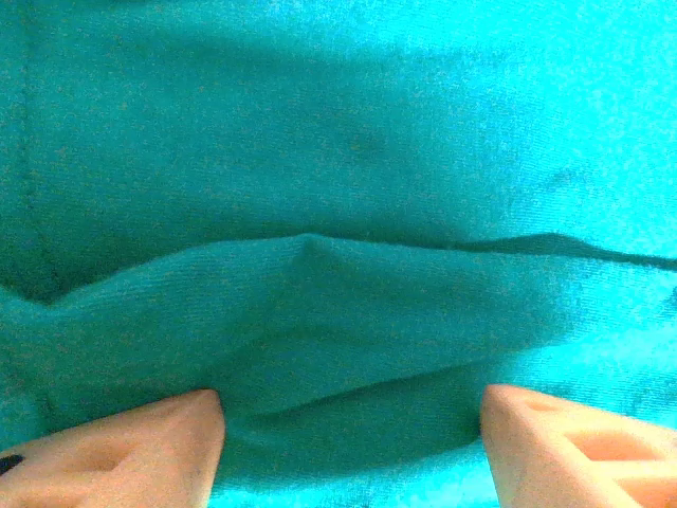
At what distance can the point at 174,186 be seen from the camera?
0.273 feet

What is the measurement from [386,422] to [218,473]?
3.7cm

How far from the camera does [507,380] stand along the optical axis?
91mm

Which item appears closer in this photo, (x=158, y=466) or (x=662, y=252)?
(x=158, y=466)

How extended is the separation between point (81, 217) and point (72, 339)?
0.024m

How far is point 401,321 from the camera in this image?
0.285 ft

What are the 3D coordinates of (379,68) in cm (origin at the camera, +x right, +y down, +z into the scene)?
(0.8, -4.1, 9.0)

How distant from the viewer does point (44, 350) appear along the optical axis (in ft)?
0.240

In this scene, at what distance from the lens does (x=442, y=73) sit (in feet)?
0.299

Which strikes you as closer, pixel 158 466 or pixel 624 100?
pixel 158 466

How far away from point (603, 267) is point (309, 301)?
2.53 inches

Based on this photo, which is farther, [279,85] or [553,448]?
[279,85]

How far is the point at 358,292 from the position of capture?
85 mm

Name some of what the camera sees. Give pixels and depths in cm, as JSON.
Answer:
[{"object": "t-shirt", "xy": [339, 318], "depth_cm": 8.6}]

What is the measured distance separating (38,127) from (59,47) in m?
0.016

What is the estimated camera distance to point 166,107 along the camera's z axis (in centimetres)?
8.4

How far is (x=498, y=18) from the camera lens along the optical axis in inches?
3.57

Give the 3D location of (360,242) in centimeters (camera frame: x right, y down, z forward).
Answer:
(0.4, -0.2, 8.4)
